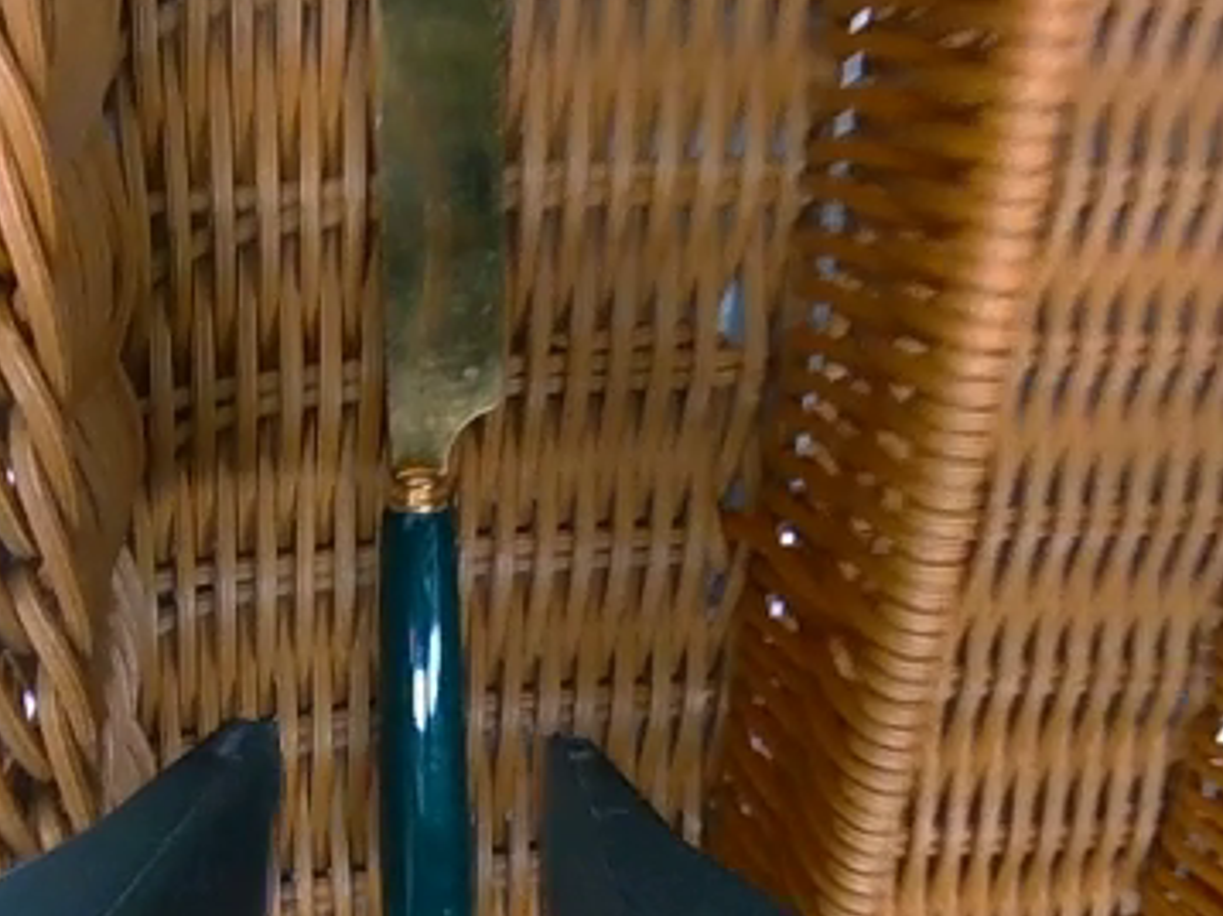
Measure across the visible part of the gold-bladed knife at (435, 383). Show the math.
True size ~ 1.5 cm
Opposite edges: (387, 384), (503, 383)
Size in the image = sqrt((503 - 387)**2 + (384 - 383)**2) = 116 px
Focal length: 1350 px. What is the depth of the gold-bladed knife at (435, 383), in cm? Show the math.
Distance from the camera = focal length * true size / size in the image = 1350 * 1.5 / 116 = 17.5 cm
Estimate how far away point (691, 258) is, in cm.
17.8
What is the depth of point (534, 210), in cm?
17.1
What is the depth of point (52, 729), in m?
0.14
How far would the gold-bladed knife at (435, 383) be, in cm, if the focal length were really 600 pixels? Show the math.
Distance from the camera = focal length * true size / size in the image = 600 * 1.5 / 116 = 7.8 cm
